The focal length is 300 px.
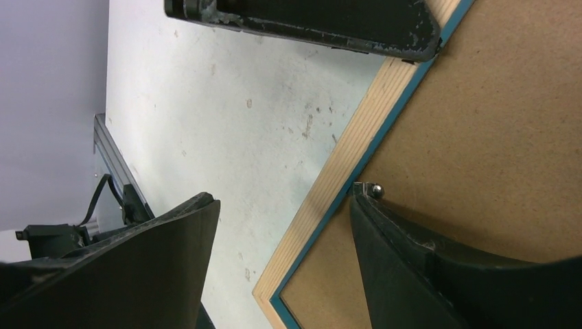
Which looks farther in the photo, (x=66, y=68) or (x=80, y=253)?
(x=66, y=68)

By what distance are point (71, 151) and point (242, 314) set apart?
0.513 metres

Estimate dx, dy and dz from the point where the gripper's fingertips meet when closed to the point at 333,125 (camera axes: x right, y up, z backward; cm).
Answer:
(2.8, 4.0, -2.0)

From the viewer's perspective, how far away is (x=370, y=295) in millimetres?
117

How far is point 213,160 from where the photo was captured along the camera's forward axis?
27.2 cm

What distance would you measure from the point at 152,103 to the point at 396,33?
332 millimetres

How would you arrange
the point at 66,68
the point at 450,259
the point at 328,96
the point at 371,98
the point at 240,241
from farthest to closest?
the point at 66,68
the point at 240,241
the point at 328,96
the point at 371,98
the point at 450,259

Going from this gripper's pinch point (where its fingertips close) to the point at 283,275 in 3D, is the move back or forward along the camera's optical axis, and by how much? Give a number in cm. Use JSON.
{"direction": "forward", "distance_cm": 5.6}

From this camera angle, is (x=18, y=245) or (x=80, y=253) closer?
(x=80, y=253)

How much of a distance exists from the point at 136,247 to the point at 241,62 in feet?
0.572

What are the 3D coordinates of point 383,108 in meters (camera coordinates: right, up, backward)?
(0.042, 0.025, -0.132)

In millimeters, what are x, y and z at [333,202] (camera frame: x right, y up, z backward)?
(25, -21, -164)

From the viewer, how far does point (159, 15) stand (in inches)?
12.51

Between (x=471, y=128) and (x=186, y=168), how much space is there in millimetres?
270

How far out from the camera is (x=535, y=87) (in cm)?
9.7

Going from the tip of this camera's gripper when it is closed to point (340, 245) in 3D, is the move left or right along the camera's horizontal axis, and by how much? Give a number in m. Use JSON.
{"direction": "right", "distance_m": 0.032}

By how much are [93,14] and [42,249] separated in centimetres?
36.1

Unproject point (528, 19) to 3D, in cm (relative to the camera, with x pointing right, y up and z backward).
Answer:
(7.9, 4.8, -9.7)

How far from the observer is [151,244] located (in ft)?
0.275

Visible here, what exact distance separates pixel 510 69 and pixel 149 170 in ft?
1.318

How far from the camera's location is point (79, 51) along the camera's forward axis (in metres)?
0.480

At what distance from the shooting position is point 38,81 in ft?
1.546

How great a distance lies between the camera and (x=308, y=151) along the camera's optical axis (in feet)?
0.607

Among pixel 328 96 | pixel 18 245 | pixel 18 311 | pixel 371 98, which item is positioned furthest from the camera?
pixel 18 245

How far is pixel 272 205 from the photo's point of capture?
0.712 feet

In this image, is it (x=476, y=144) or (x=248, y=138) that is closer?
(x=476, y=144)

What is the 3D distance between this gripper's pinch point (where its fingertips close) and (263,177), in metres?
0.074
